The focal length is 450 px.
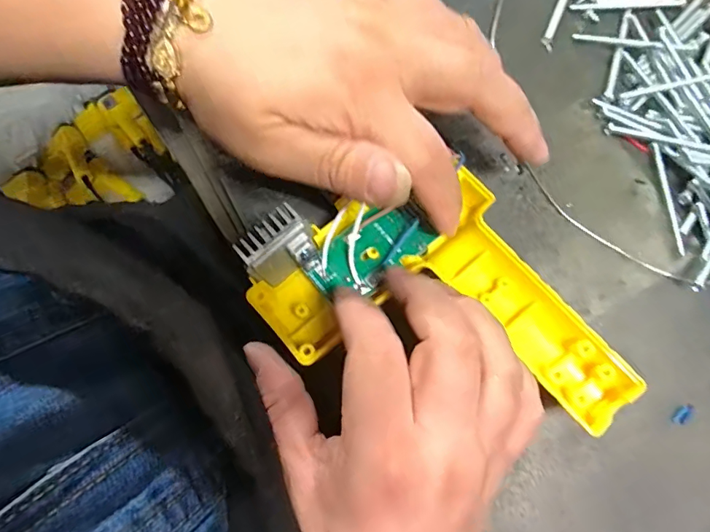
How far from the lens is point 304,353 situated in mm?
202

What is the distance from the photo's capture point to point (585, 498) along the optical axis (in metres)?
0.211

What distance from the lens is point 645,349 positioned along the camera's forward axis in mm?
226

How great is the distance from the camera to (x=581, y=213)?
233mm

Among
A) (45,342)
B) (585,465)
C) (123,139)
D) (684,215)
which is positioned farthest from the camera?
(123,139)

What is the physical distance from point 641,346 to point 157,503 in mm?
223

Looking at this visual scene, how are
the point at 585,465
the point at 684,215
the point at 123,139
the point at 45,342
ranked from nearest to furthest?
the point at 45,342 → the point at 585,465 → the point at 684,215 → the point at 123,139

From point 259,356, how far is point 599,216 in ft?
0.602

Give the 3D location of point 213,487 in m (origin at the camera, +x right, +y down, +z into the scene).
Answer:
(-0.044, 0.069, 0.141)

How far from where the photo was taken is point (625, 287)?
0.750ft

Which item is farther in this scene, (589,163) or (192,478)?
(589,163)

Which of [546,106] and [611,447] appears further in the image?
[546,106]

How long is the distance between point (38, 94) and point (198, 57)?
110.8 cm

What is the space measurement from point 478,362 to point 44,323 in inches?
5.58

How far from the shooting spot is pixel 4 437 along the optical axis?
10.9 centimetres

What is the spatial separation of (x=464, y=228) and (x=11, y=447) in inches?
7.37

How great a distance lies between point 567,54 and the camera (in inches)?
10.17

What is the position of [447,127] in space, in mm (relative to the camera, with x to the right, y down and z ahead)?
(49, -73, 241)

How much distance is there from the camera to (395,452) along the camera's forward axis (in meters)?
0.147

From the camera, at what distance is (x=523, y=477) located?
21.0cm

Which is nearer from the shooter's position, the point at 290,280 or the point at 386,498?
the point at 386,498

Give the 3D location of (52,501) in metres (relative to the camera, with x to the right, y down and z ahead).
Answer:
(-0.075, 0.058, 0.112)

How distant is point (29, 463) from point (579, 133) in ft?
0.889
